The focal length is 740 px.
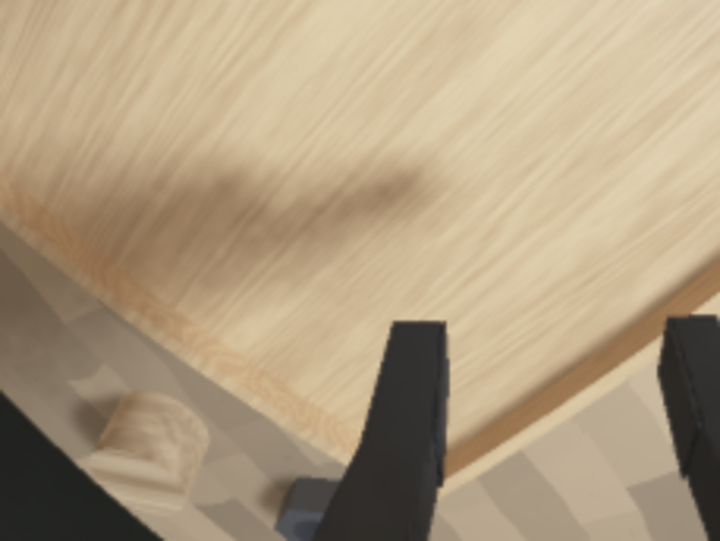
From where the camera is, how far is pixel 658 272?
19.7 centimetres

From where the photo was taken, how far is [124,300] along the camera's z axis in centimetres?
22.9

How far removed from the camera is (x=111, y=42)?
187 millimetres

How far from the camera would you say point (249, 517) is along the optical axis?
1.034 ft

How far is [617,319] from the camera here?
20.9cm

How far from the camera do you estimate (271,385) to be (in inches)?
9.76

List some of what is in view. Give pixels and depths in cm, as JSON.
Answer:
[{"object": "nut", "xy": [300, 507], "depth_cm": 27.5}, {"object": "cylinder", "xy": [149, 451], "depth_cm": 25.4}]

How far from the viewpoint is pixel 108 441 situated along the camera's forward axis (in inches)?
10.09
